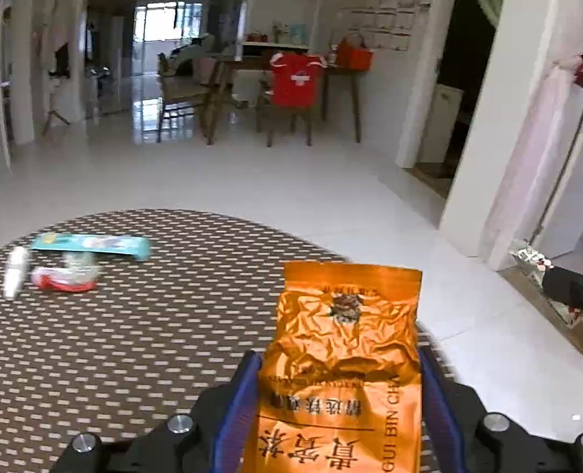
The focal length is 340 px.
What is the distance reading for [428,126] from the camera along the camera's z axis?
9.242 ft

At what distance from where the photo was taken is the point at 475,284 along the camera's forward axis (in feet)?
5.04

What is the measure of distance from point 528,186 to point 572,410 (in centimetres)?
108.6

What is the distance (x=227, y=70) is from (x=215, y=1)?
255.6cm

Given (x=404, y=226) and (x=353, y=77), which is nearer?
(x=404, y=226)

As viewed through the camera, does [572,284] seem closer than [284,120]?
Yes

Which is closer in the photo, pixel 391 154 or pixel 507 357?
pixel 507 357

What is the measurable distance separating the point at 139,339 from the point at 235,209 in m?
1.72

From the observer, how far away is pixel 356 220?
194.6 cm

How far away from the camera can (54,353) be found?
20.2 centimetres

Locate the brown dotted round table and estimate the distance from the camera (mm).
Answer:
[55,372], 189 mm

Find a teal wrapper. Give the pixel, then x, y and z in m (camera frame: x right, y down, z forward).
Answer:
(91,245), at (-0.200, 0.004, 0.301)

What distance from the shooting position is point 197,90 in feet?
9.66

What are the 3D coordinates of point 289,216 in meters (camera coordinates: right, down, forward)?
(-0.012, -0.111, 1.907)

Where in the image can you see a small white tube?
(14, 278)

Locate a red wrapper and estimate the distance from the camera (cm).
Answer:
[64,279], 25.5 cm

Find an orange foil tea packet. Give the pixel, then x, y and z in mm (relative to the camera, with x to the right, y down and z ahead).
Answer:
[338, 411], at (13, 52, 92)

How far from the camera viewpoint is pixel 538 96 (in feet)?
4.03

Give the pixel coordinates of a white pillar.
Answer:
[494, 133]

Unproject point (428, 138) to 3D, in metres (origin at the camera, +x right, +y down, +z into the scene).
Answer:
(1.227, -0.929, 2.887)

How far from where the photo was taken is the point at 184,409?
0.19 m

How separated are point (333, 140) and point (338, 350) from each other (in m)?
3.37

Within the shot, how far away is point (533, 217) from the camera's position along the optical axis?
1.53 meters
